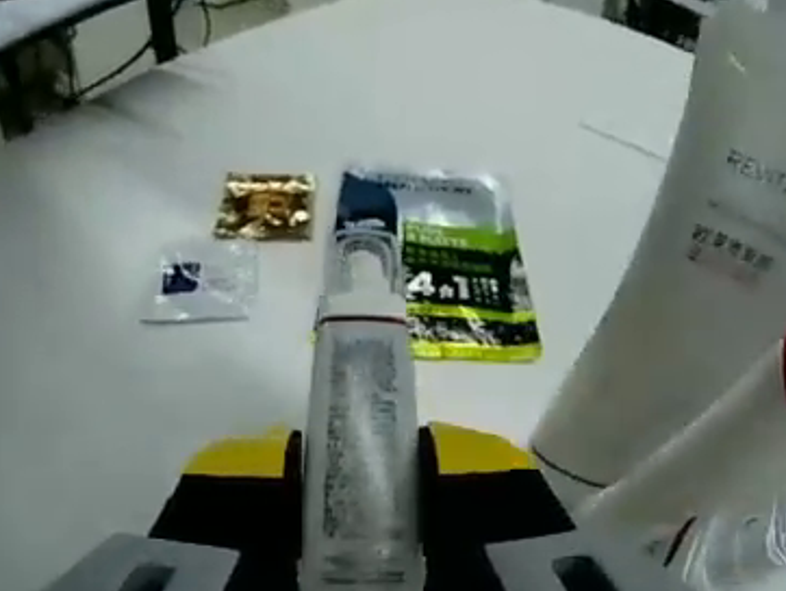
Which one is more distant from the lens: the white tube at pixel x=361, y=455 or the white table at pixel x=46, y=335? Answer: The white table
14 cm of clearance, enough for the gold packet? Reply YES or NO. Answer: YES
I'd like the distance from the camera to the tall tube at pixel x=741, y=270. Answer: ~7.7 cm
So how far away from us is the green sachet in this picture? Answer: ~26.2 cm
